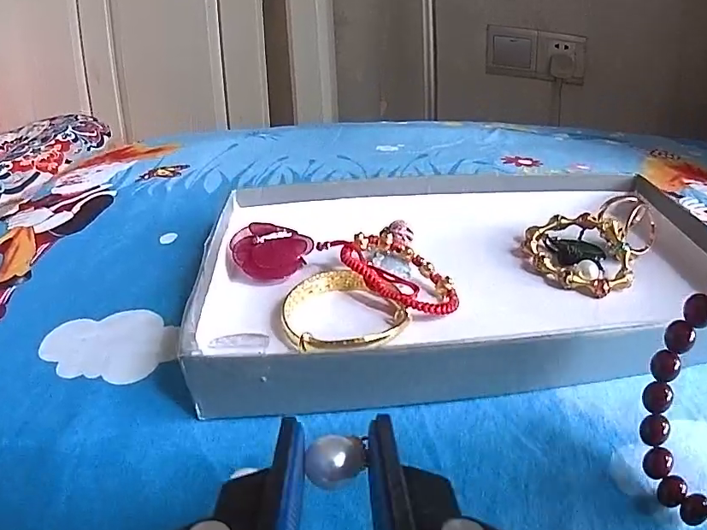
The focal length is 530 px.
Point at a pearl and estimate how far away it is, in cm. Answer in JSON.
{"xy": [335, 463], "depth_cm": 11.9}
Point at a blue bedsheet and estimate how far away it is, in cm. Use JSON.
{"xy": [14, 479], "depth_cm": 17.6}
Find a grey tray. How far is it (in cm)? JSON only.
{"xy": [425, 368], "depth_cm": 19.3}
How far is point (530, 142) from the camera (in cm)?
50.6
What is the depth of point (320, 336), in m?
0.244
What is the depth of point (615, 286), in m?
0.257
